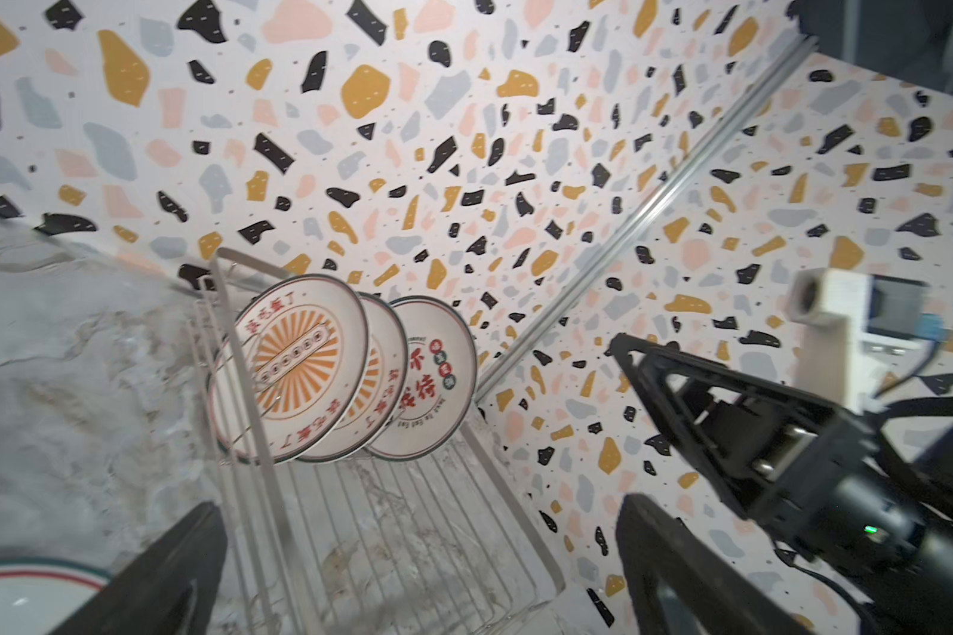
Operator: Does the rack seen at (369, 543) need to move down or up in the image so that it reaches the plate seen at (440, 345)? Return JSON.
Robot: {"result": "up"}
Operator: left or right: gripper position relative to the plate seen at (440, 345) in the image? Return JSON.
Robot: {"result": "left"}
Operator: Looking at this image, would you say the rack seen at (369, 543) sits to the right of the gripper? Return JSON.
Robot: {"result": false}
